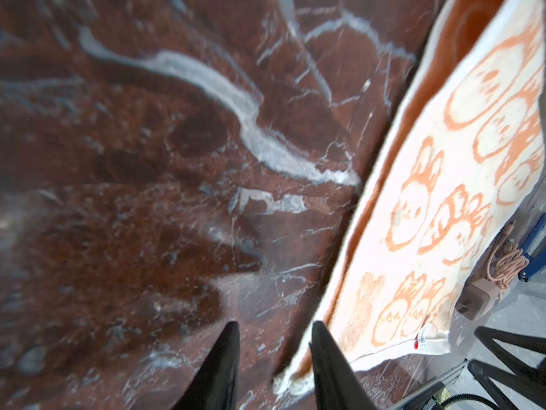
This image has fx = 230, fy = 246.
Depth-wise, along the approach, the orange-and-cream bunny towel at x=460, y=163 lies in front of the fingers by 9.1 centimetres.
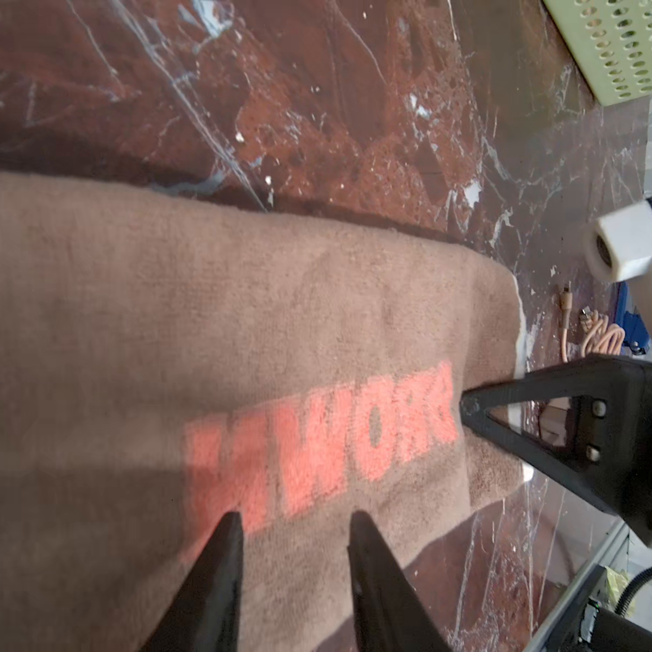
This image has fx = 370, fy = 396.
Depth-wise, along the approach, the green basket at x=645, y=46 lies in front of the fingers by 29.9 centimetres.
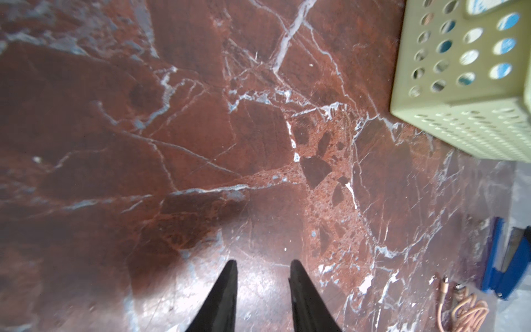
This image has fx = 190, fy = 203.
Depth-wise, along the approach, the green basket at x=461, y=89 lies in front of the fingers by 8.5 centimetres.
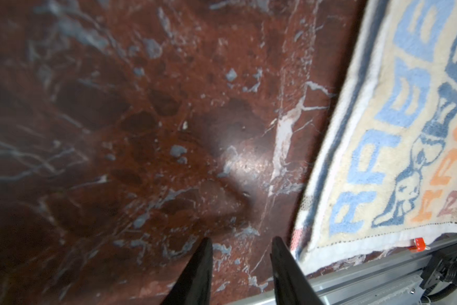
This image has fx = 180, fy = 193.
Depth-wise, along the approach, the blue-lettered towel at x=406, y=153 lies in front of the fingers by 5.4 centimetres.
